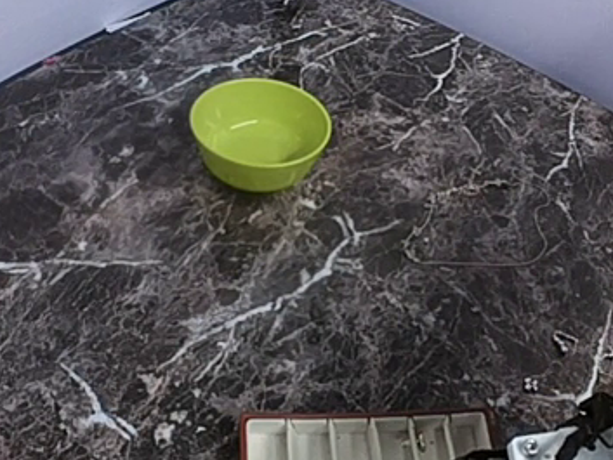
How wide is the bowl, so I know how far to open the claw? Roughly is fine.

Approximately 4 in.

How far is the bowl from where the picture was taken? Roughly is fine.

Approximately 21 in.

